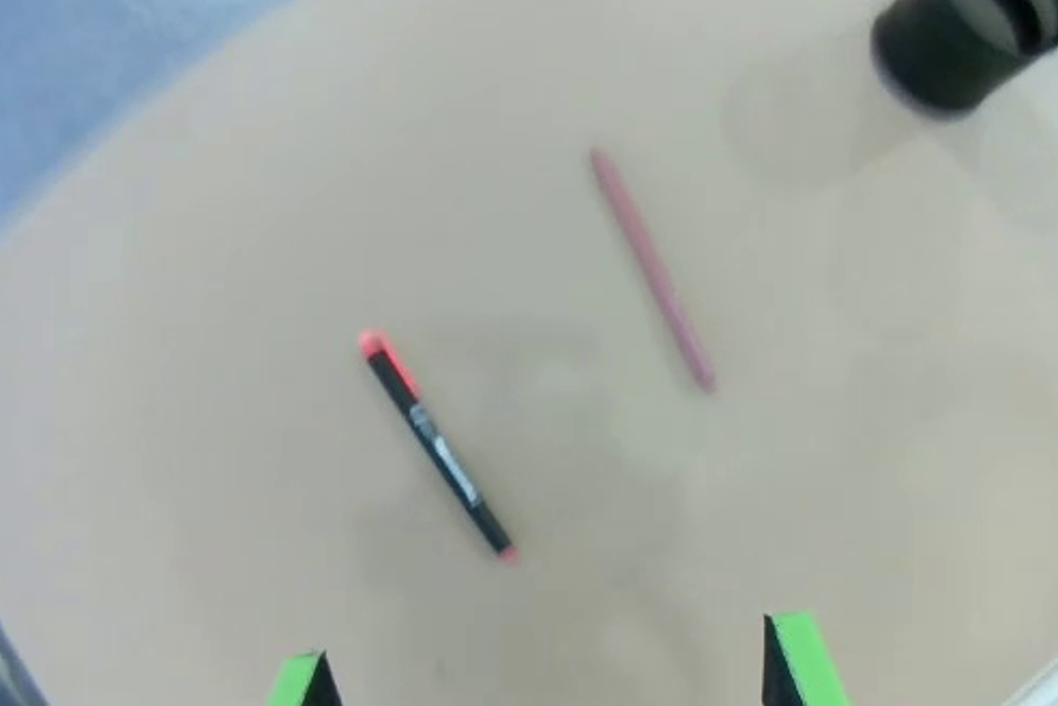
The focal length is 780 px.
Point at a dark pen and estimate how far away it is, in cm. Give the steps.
Location: (434, 445)
Opposite edges: (364, 333), (510, 552)
Span in pixels = √((510 − 364)² + (552 − 333)²) = 263 px
True span ≈ 13.7 cm
Depth = focal length × true span ÷ span in pixels = 780 × 13.7 ÷ 263 = 40.6 cm
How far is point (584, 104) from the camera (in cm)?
40.1
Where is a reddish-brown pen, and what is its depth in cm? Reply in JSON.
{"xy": [655, 269], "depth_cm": 39.8}
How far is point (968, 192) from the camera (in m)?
0.395
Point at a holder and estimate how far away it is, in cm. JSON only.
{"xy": [968, 18], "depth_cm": 30.0}
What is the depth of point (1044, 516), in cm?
39.6
